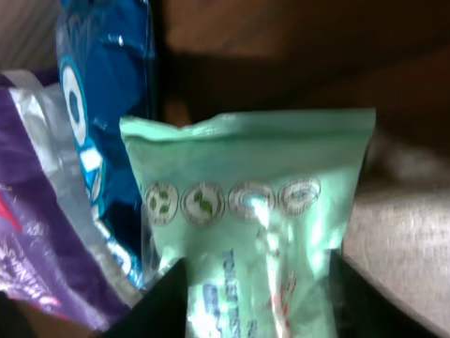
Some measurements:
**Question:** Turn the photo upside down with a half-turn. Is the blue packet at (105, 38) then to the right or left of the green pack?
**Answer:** Right.

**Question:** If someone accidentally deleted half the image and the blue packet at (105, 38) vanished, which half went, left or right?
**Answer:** Left.

